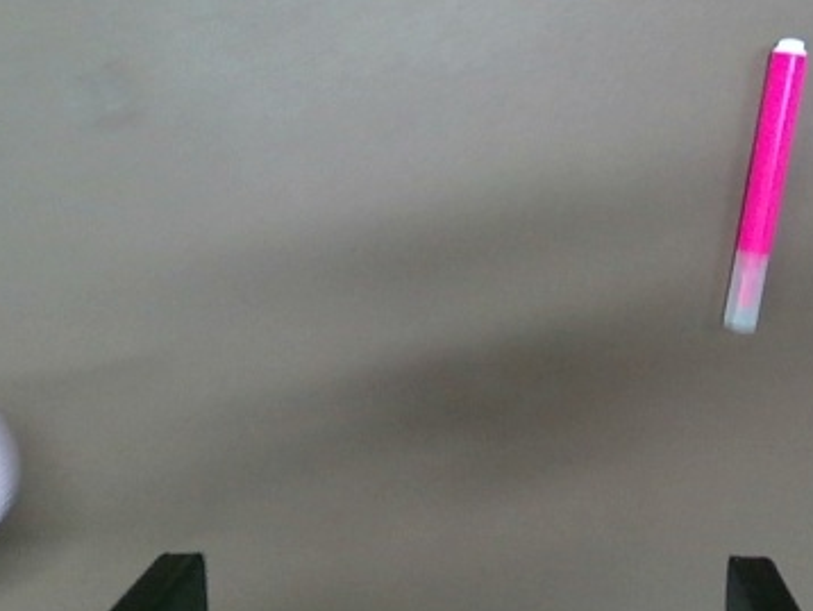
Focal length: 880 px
How far away from the viewer does the pink marker at pixel (786, 62) sit? Report lengths in centimeters. No need to be exact. Just the number.
Answer: 38
Where is the pink marker at pixel (786, 62) vertically relative to where my hand is pointing, in the wrist camera image? Report lengths in centimeters. No need to be exact.
Answer: 12 up
How far sideways must you move the gripper to be aligned with the pink marker at pixel (786, 62)? Report lengths in centimeters. No need to be exact.
Answer: 12 to the right
